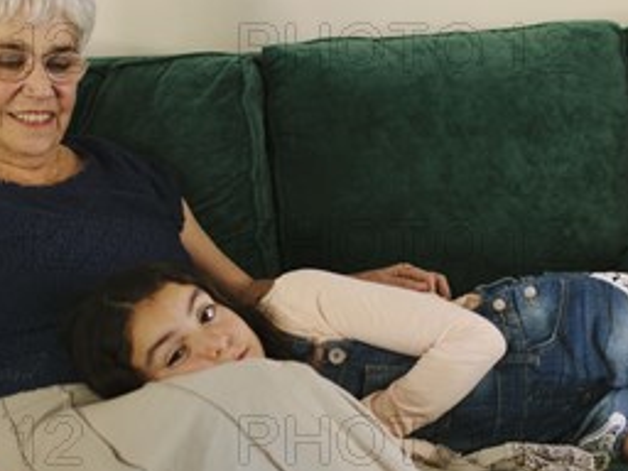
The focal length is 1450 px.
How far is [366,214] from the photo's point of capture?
2.36 m

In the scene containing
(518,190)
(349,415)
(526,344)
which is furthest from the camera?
(518,190)

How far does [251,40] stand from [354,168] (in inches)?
17.3

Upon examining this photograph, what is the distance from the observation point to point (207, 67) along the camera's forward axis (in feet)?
7.82

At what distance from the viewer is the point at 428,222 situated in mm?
2366

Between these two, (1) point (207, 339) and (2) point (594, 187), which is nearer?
(1) point (207, 339)

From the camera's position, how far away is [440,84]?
240 centimetres

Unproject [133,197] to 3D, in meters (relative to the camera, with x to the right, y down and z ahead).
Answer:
(-0.26, -0.05, 2.14)

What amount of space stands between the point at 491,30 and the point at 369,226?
1.39 ft

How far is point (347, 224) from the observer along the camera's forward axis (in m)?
2.36

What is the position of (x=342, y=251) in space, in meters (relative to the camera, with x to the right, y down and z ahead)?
(0.05, 0.03, 2.37)

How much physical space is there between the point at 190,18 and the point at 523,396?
3.47ft

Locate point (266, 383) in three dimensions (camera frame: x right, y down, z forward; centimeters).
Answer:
(-5, 17, 167)

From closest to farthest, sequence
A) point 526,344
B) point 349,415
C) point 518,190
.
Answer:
point 349,415
point 526,344
point 518,190

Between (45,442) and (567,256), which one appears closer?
(45,442)

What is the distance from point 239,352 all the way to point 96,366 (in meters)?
0.18

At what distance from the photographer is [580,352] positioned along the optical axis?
2.01m

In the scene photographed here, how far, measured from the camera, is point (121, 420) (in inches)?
67.1

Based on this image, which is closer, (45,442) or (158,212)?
(45,442)

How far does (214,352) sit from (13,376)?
282mm

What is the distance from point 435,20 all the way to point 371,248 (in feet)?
1.84

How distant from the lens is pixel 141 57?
2.43 m

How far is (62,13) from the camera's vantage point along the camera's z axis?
203cm
